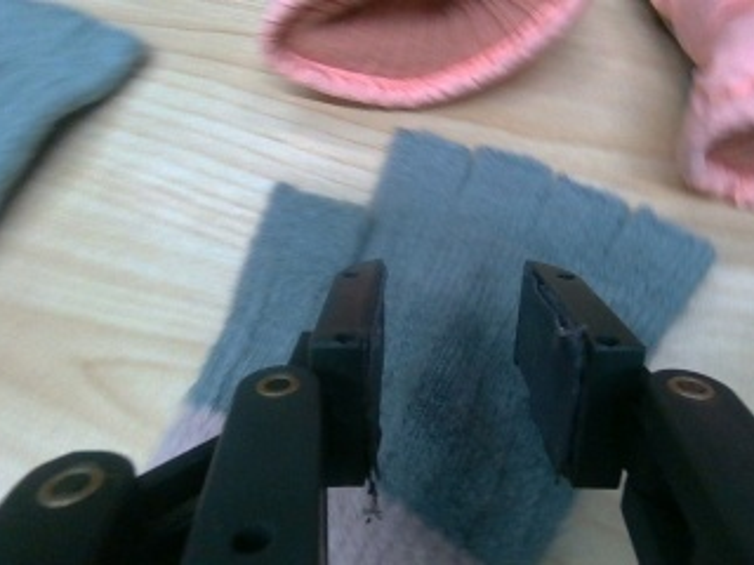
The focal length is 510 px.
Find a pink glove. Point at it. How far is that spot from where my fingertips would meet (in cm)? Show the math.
Where the fingertips would meet: at (442, 321), depth ~ 11.2 cm
Pink glove: at (397, 52), depth ~ 15.3 cm
Ahead = object depth - fingertip depth = 15.3 - 11.2 = 4.1 cm
Right of the fingertips ~ -1.0 cm
Down from the fingertips ~ -7.8 cm
Total distance = sqrt(ahead**2 + right**2 + down**2) = sqrt(4.1**2 + (-1.0)**2 + (-7.8)**2) = 8.9 cm
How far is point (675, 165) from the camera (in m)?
0.157
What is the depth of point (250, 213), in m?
0.156
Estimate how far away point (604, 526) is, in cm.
11.9
